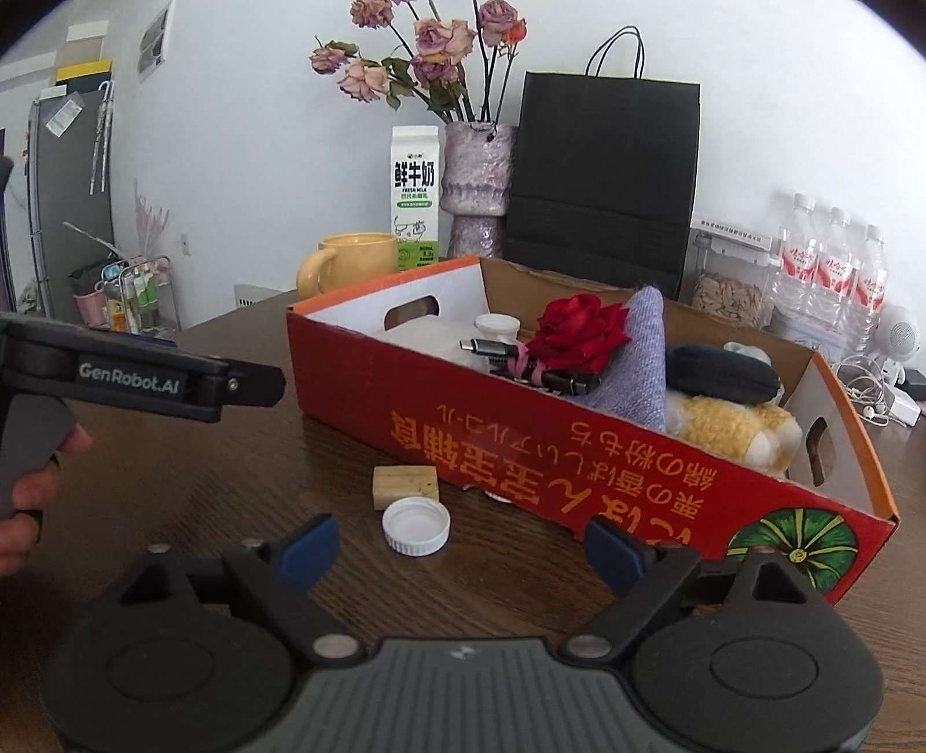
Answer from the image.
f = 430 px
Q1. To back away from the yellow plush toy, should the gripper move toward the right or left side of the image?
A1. left

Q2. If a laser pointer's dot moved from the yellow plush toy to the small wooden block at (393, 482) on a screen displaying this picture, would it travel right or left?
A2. left

